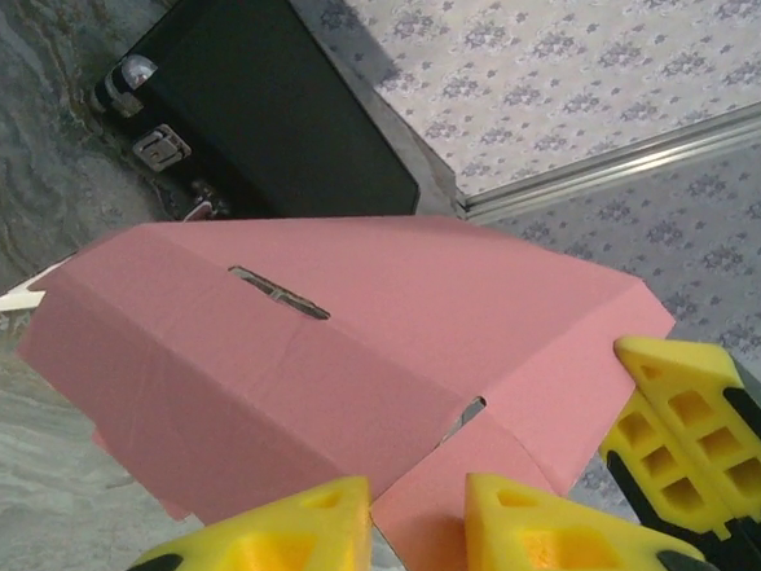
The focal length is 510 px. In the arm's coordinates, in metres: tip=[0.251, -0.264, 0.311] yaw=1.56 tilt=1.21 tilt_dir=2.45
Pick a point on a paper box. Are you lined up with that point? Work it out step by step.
Paper box: at (251, 363)
Where the gripper would land, going straight down: (394, 502)
Error right in the image ≈ 0.000 m
Error up in the image ≈ 0.033 m
Image right, in the arm's axes = (cos(yaw), sin(yaw)) = (cos(1.56), sin(1.56)) = (0.011, 1.000)
Image up, in the arm's axes = (-sin(yaw), cos(yaw)) = (-1.000, 0.011)
Move = error right * image right + error up * image up = 0.000 * (0.011, 1.000) + 0.033 * (-1.000, 0.011) = (-0.033, 0.000) m
Target = tip + move = (0.251, -0.264) + (-0.033, 0.000) = (0.218, -0.264) m
Length of the move = sqrt((-0.033)^2 + 0.000^2) = 0.033 m
Lined up (within 0.02 m)? 0.033 >= 0.02, so no
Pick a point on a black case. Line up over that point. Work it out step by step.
Black case: at (228, 100)
Where the gripper would land, going straight down: (394, 502)
Error right in the image ≈ 0.095 m (measured parallel to the ground, though from here the point appears left of the landing spot)
Error up in the image ≈ 0.283 m
Image right, in the arm's axes = (cos(yaw), sin(yaw)) = (cos(1.56), sin(1.56)) = (0.011, 1.000)
Image up, in the arm's axes = (-sin(yaw), cos(yaw)) = (-1.000, 0.011)
Move = error right * image right + error up * image up = 0.095 * (0.011, 1.000) + 0.283 * (-1.000, 0.011) = (-0.282, 0.098) m
Target = tip + move = (0.251, -0.264) + (-0.282, 0.098) = (-0.031, -0.166) m
Length of the move = sqrt((-0.282)^2 + 0.098^2) = 0.299 m
Lined up before the move (within 0.02 m)? 0.299 >= 0.02, so no
